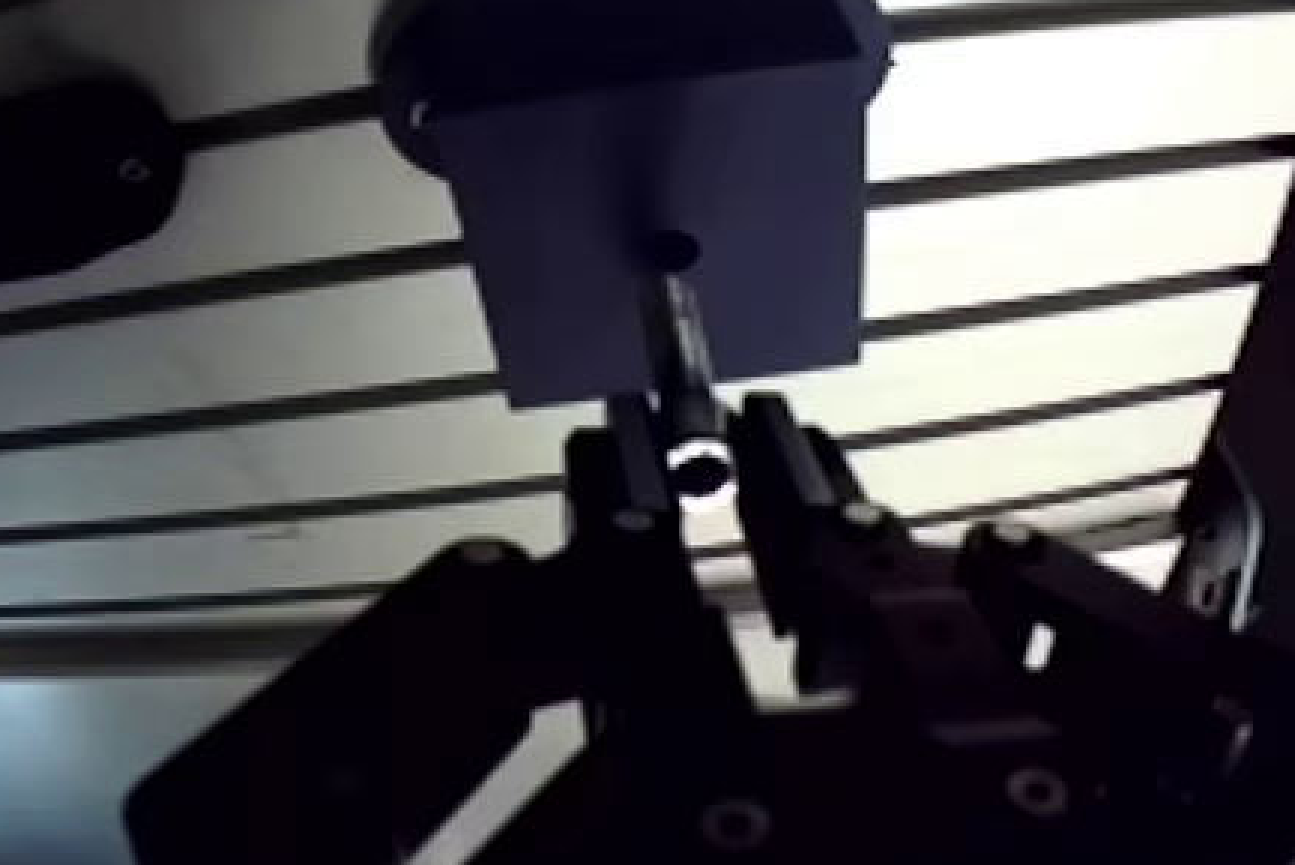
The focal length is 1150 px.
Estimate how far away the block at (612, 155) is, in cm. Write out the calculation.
Real size ≈ 7.5 cm
Endpoints: (442, 179), (865, 121)
Apparent size = √((865 − 442)² + (179 − 121)²) = 427 px
Distance from the camera = focal length × real size ÷ apparent size = 1150 × 7.5 ÷ 427 = 20.2 cm
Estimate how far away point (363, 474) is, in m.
0.366
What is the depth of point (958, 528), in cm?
39.0
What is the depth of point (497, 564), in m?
0.128
